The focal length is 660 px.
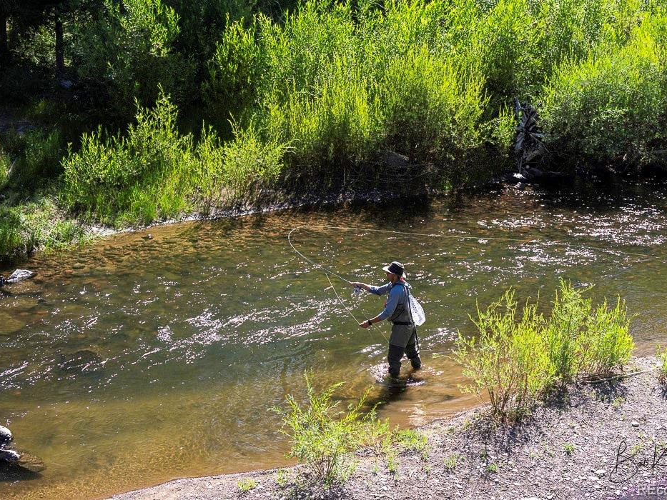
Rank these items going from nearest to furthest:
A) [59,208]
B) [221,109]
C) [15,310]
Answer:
[15,310], [59,208], [221,109]

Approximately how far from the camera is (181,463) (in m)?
8.07

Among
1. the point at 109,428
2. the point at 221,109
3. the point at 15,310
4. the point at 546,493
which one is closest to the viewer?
the point at 546,493

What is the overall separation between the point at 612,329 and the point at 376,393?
3.29 m

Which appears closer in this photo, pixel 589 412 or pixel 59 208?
pixel 589 412

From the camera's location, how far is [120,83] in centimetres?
1817

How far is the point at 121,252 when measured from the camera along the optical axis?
14452 mm

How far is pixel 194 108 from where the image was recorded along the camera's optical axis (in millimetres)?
20223

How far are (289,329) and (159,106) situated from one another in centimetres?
964

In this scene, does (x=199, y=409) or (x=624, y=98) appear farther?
(x=624, y=98)

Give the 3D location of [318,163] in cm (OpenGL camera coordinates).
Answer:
(-40, 233, -1780)

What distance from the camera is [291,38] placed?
1984 centimetres

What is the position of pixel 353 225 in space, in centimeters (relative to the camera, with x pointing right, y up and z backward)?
(48, 59, -1579)

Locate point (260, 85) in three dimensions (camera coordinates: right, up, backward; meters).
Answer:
(-2.11, 4.77, -19.21)

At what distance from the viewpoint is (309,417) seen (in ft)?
25.1

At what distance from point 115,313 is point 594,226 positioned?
1057cm

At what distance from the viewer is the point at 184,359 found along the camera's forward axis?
10426mm

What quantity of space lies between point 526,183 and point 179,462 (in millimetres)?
13109

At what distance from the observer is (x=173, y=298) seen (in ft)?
40.5

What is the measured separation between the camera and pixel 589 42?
782 inches

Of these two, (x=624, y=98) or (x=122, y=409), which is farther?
(x=624, y=98)

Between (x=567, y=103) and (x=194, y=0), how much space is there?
11.4 m

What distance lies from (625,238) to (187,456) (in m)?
10.7
